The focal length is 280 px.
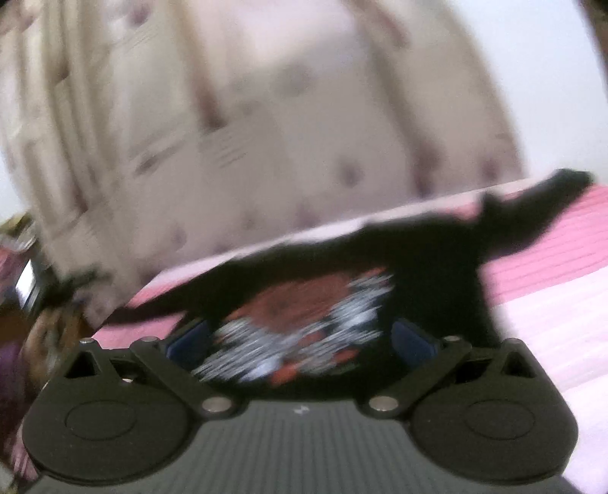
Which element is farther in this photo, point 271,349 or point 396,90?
point 396,90

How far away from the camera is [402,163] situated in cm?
56.6

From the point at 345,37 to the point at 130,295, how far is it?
985 millimetres

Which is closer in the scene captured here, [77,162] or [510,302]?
[510,302]

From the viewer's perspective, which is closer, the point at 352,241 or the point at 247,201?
the point at 352,241

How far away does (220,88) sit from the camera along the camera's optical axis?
21.86 inches

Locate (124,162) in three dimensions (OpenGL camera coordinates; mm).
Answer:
(-523, 271, -688)

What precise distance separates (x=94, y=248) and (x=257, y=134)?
0.708m

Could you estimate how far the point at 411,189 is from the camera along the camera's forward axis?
0.588 metres

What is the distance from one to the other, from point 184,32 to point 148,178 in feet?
1.368

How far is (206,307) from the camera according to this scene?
475mm

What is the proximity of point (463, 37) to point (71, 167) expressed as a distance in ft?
3.784

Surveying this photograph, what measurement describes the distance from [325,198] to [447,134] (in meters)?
0.313

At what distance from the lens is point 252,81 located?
543 mm

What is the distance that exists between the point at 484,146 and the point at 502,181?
95 mm

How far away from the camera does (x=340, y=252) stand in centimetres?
47.6

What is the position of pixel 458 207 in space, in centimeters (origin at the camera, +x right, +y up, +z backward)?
(29.8, 8.8, -47.4)

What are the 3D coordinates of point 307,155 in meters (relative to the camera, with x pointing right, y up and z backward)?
(0.014, 0.218, -0.605)

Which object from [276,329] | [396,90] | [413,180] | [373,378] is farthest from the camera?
[413,180]

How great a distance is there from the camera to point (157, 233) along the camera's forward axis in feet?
2.559

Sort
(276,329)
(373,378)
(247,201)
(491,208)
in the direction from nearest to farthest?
1. (373,378)
2. (276,329)
3. (491,208)
4. (247,201)

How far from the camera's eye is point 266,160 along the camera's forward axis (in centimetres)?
62.5

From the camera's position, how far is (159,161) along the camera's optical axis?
676 millimetres
